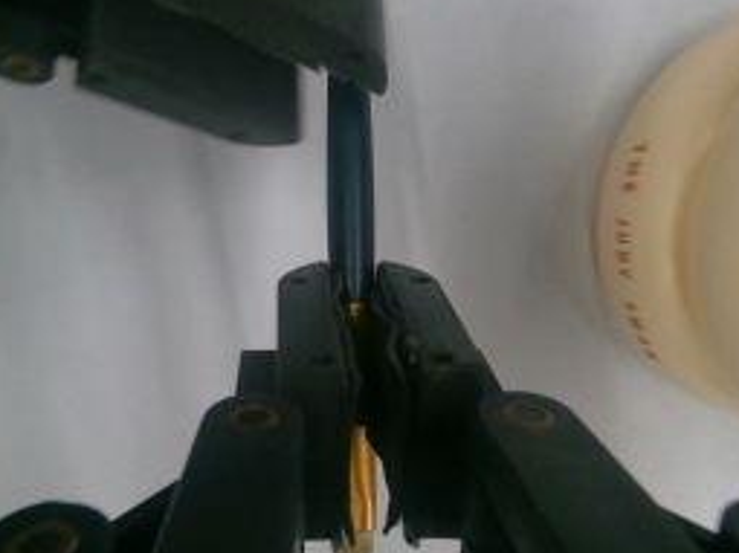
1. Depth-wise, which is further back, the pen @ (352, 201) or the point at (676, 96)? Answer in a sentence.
I think the point at (676, 96).
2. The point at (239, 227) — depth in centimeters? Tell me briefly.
Roughly 15.3 centimetres.
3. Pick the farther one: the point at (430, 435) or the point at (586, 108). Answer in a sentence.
My answer is the point at (586, 108).
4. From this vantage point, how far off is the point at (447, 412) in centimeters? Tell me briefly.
7.2 centimetres, roughly.
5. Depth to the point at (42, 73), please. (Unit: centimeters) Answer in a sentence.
It's roughly 9.6 centimetres from the lens.
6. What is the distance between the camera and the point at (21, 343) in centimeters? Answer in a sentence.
The depth is 14.6 centimetres.
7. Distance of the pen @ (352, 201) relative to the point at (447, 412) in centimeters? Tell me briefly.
~3.3 centimetres
